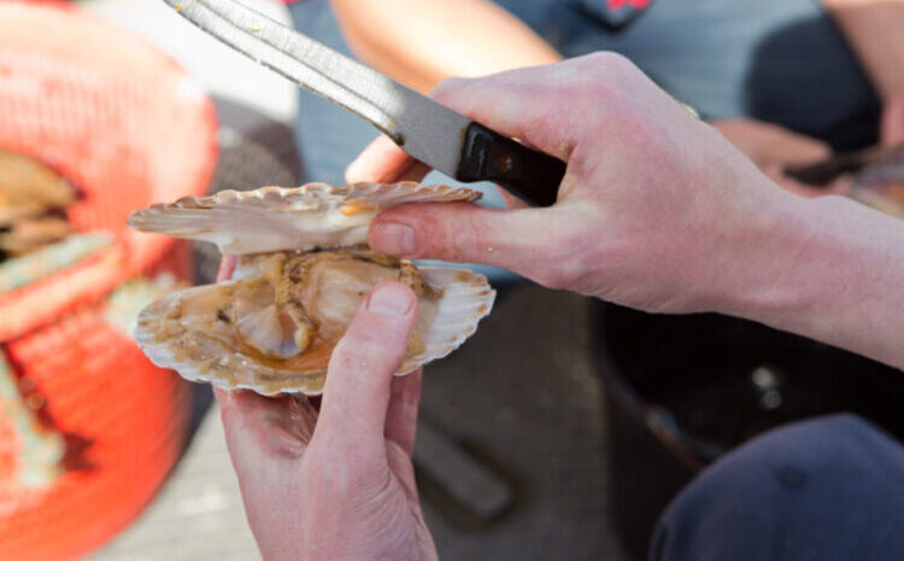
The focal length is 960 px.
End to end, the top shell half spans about 119 millimetres.
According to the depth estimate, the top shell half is 331 millimetres from the camera.
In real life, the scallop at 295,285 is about 126 millimetres long.
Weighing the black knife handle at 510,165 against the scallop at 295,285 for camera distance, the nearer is the black knife handle.
